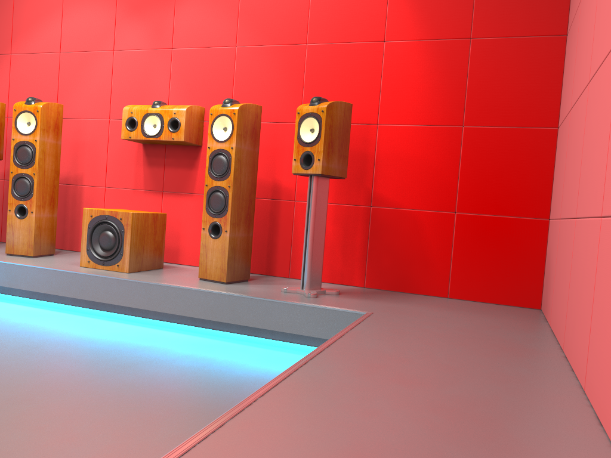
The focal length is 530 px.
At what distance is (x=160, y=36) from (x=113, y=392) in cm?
269

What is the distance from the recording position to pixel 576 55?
237cm

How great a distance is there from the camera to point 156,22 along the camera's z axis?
374cm

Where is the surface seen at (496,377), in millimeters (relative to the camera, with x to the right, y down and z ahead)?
(573, 446, 1590)

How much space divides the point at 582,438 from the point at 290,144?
2.55 meters

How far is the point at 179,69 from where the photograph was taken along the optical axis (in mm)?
3678

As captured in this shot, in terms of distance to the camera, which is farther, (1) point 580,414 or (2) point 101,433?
(2) point 101,433

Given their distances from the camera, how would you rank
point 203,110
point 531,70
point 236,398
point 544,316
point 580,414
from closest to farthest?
point 580,414 < point 236,398 < point 544,316 < point 531,70 < point 203,110

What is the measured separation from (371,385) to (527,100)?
84.9 inches

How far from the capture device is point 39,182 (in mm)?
3456

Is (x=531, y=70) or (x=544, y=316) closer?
(x=544, y=316)

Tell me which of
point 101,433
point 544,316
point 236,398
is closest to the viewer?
point 101,433

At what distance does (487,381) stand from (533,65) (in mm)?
2061

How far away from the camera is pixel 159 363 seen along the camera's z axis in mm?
2271

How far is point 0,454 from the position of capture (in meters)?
1.41

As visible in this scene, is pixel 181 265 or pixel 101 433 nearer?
pixel 101 433

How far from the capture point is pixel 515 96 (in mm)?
2950

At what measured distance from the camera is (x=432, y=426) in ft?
3.87

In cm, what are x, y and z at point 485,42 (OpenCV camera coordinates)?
(102, -106, 300)

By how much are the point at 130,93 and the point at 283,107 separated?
47.2 inches

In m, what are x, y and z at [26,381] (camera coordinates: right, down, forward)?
(-1.02, 0.56, 1.94)

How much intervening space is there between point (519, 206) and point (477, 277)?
465 mm

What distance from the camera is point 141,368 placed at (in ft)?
7.16
